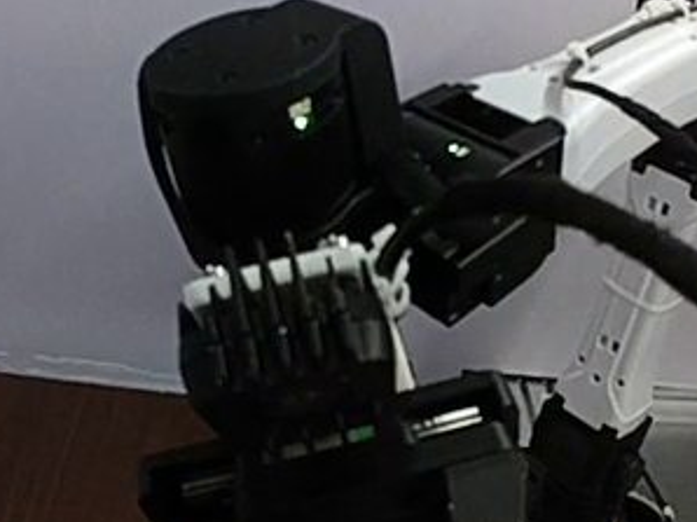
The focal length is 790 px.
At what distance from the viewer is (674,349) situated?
79.8 cm

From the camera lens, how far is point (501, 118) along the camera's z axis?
31.1cm

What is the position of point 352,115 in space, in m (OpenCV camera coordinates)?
(0.001, -0.044, 0.234)

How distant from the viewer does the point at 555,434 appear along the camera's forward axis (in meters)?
0.566

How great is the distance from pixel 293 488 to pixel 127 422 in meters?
0.578

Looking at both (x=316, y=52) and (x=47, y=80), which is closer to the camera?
(x=316, y=52)

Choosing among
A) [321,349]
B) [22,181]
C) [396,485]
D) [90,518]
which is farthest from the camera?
[22,181]

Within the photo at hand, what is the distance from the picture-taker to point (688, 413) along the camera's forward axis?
80.0 cm

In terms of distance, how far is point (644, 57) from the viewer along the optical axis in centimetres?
34.8

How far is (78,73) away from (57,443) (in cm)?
33.3

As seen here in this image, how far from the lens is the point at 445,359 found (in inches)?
32.67

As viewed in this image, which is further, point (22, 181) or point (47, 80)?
point (22, 181)

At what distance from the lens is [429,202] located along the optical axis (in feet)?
0.802

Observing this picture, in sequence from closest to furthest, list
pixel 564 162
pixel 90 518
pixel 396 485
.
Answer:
pixel 396 485, pixel 564 162, pixel 90 518

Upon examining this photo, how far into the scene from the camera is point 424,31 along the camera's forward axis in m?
0.650

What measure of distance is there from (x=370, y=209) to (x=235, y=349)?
12.5 cm

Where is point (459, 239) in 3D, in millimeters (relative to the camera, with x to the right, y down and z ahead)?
(38, -7, 265)

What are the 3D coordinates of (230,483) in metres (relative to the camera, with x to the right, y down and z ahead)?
(-0.030, 0.056, 0.192)

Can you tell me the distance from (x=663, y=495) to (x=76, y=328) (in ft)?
2.014

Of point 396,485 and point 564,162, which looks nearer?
point 396,485

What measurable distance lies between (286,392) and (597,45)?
294 millimetres

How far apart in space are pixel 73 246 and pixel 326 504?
63.5 cm

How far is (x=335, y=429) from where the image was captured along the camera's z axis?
188 millimetres
